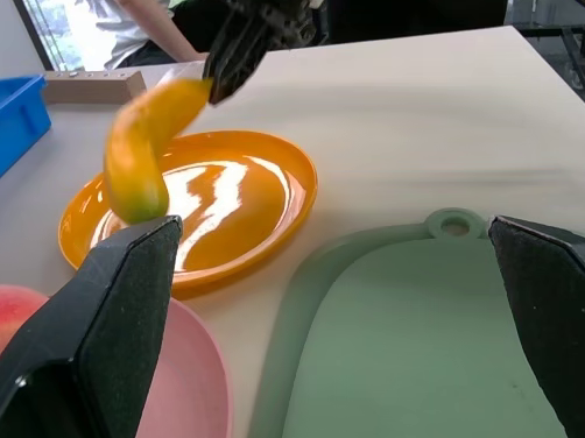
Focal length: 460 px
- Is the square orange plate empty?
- The orange plate is round, not square.
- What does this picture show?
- A dark gripper holds a yellow, curved, banana-like object over an orange plate on a pale table, with a green board and a pink dish nearby.
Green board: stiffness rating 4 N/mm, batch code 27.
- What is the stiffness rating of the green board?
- The green board's stiffness rating is 4 N/mm.
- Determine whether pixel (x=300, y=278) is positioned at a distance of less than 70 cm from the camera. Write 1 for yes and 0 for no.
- 1
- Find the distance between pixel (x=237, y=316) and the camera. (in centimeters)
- Roughly 27.5 cm.
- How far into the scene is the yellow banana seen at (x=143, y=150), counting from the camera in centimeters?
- Roughly 27.6 cm.
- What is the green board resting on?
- The pale table
